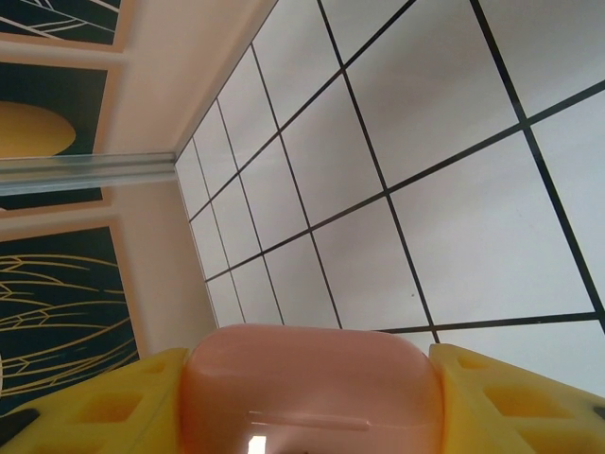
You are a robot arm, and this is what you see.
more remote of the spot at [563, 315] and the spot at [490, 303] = spot at [490, 303]
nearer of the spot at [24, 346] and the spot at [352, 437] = spot at [352, 437]
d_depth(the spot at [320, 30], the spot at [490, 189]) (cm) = 8.4
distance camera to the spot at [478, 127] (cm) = 20.8
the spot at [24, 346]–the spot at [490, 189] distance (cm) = 60.0
